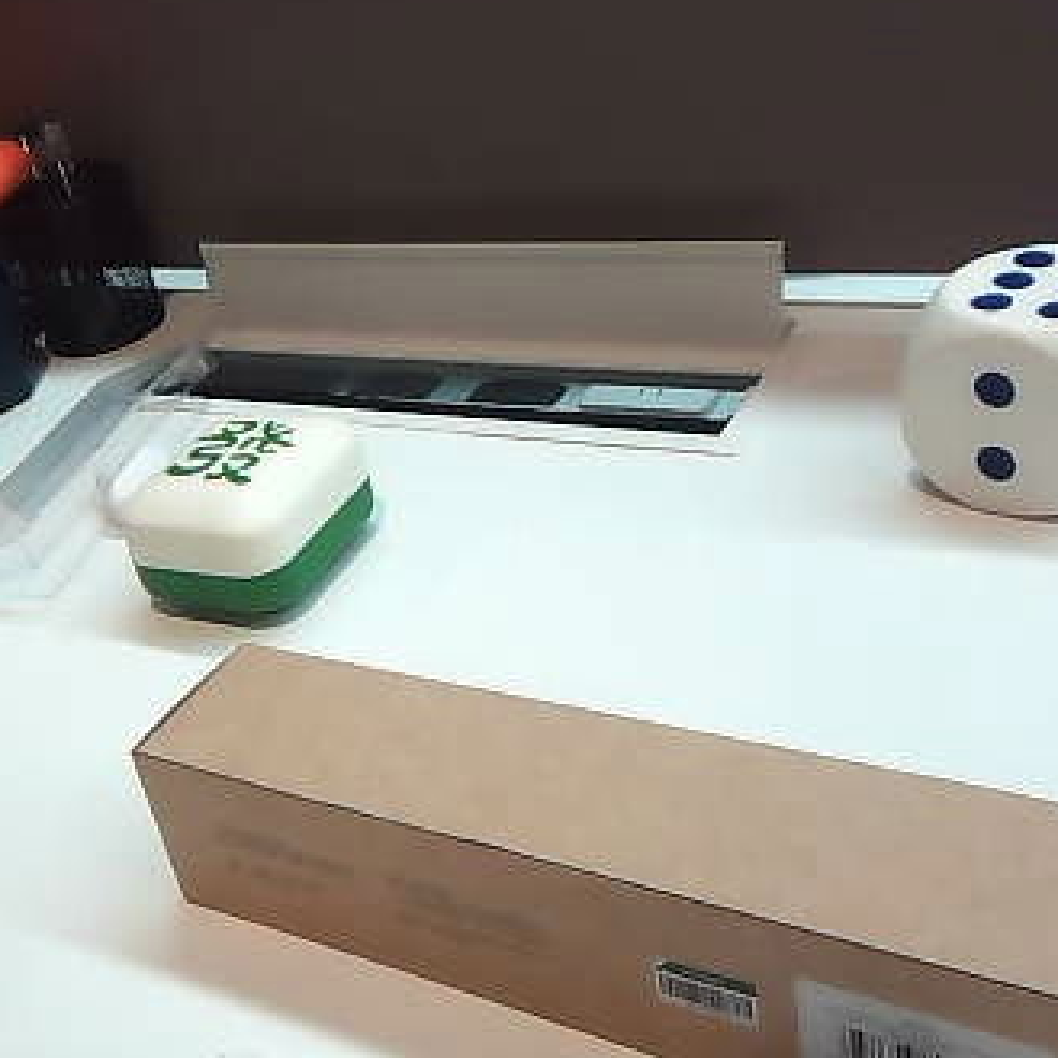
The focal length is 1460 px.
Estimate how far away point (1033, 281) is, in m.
0.567
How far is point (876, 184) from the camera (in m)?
0.705
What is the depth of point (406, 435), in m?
0.760
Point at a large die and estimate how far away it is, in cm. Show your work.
Position in the image: (1049, 348)
Edges: (1045, 246), (1045, 512)
Size in pixels = 512 - 246 = 266 px
Real size ≈ 10.7 cm
Depth = focal length × real size / size in pixels = 1460 × 10.7 / 266 = 58.7 cm
